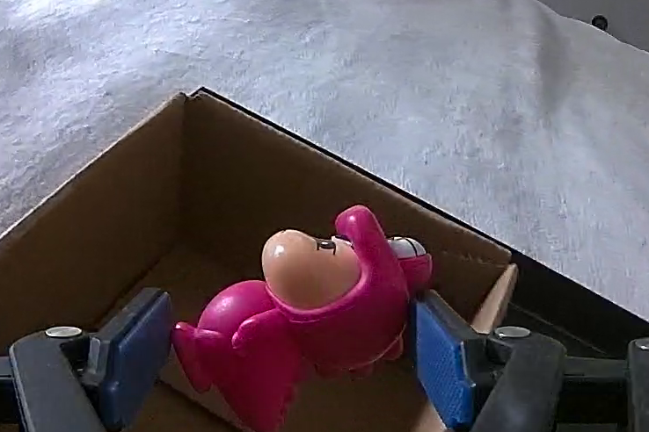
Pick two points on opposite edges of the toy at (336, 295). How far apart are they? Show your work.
True size ≈ 5.6 cm
Endpoints: (192, 384), (419, 245)
Size in the image = √((419 − 192)² + (384 − 245)²) = 266 px
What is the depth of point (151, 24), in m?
0.490
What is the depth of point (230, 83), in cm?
45.1
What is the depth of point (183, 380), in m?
0.256
